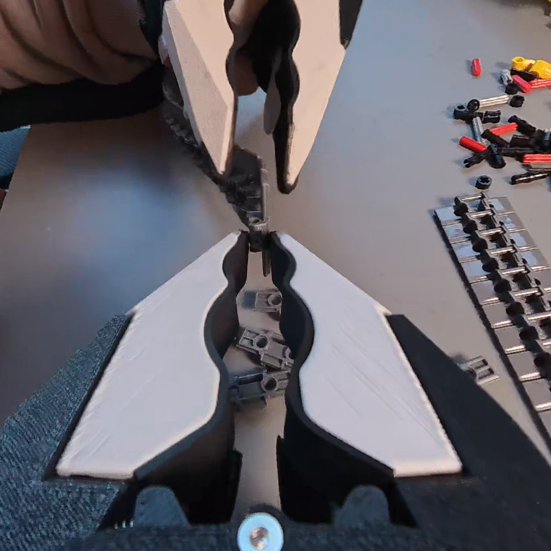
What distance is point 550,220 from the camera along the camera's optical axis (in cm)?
21.2

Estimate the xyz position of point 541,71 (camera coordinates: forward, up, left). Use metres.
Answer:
(0.268, 0.133, -0.172)

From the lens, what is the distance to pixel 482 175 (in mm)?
235

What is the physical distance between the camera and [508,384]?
17.1 cm

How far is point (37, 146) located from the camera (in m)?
0.31

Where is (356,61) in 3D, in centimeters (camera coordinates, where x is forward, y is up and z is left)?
(31.4, 16.5, -6.2)

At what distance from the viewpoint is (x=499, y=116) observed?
0.825ft

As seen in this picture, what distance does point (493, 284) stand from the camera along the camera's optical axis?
0.637 feet

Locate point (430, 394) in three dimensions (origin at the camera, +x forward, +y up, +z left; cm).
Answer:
(7.7, -2.2, -2.9)

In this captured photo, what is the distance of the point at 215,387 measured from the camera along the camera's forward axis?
3.01 inches

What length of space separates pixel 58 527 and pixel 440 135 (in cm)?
27.1

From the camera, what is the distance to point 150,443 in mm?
67

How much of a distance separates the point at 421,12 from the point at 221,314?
35.9 cm

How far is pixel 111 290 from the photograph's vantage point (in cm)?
22.5
